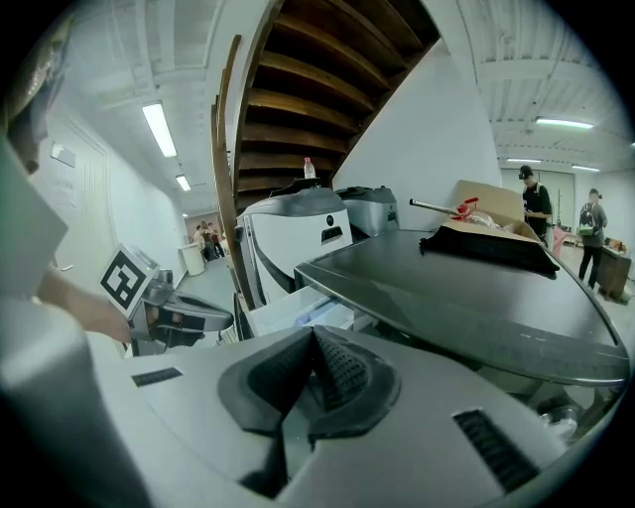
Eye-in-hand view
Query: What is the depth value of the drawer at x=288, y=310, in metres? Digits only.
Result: 0.29
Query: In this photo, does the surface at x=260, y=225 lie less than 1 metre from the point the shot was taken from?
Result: Yes
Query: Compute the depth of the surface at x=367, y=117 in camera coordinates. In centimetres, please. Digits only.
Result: 120
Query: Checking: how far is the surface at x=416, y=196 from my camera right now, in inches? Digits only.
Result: 48
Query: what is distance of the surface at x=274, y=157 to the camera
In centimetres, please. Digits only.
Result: 128
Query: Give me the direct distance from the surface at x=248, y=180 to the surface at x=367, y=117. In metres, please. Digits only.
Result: 1.40
